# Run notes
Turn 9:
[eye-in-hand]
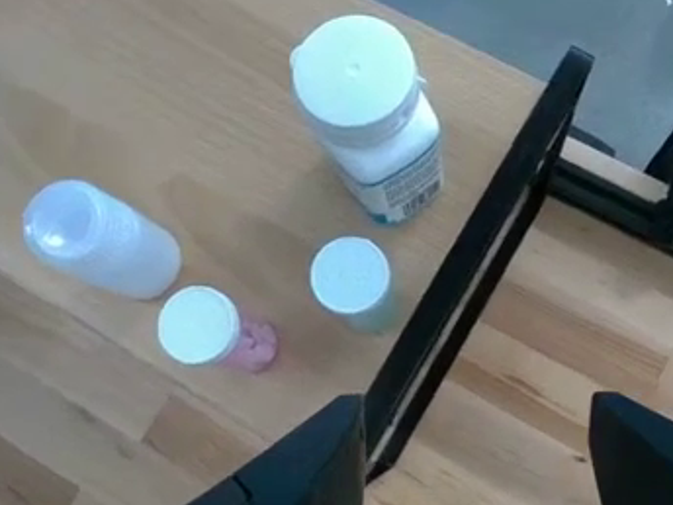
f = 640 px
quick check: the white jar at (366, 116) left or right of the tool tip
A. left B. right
A.
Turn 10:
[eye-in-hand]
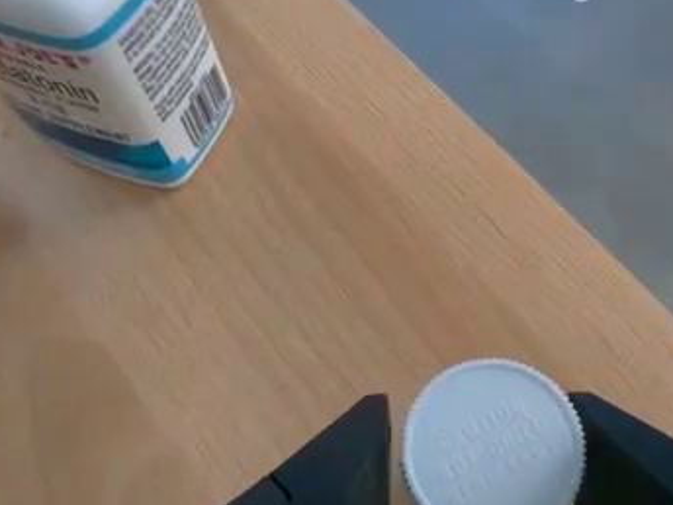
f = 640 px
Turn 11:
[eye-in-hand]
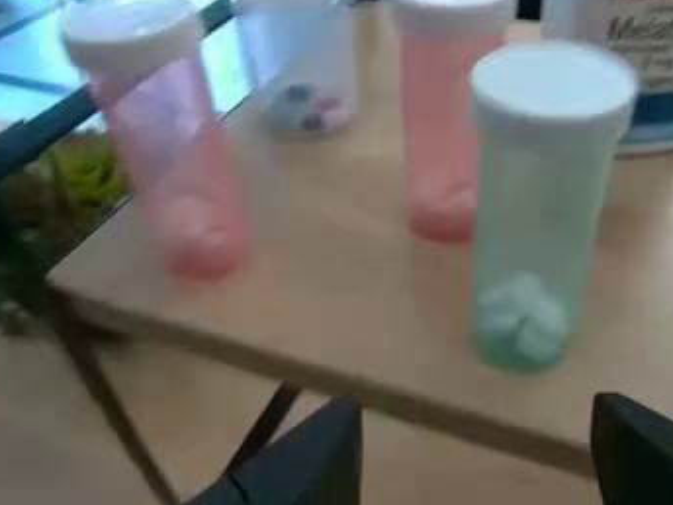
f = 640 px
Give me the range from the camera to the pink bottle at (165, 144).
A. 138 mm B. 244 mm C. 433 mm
A.
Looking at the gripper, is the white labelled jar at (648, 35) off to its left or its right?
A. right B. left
A.
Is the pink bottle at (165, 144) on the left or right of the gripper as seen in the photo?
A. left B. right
A.
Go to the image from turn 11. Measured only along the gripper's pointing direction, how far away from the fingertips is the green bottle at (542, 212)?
16 mm.
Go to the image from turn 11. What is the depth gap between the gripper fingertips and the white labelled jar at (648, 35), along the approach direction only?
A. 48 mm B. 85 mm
B.
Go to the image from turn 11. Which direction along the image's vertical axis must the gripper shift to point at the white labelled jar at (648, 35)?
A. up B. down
A.
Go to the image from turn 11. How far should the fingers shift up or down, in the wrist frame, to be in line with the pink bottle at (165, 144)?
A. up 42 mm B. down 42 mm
A.
